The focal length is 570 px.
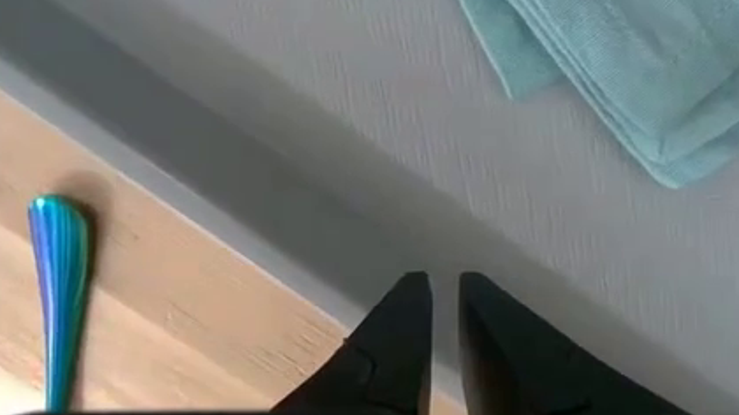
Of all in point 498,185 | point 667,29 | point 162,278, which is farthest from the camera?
point 162,278

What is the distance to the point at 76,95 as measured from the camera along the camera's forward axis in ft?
0.47

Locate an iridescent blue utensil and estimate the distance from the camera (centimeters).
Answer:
(57,276), 17.3 centimeters

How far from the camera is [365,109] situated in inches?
5.78

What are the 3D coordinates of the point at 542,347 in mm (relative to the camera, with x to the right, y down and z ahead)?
(23, 18, 73)

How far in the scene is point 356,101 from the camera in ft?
0.48

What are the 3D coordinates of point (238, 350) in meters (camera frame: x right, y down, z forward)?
(-0.039, 0.042, 0.171)

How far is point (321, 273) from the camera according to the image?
0.16 m

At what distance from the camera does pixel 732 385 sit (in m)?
0.14

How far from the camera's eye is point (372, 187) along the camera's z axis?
0.15 meters

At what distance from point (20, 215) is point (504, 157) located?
0.14 m

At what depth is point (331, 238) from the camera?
154 mm

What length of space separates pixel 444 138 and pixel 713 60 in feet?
0.21

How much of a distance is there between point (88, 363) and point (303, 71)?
11.4cm

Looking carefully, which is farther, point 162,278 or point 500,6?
point 162,278

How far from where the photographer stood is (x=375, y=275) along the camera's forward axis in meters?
0.15

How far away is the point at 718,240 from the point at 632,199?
0.02 metres

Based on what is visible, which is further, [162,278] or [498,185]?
[162,278]
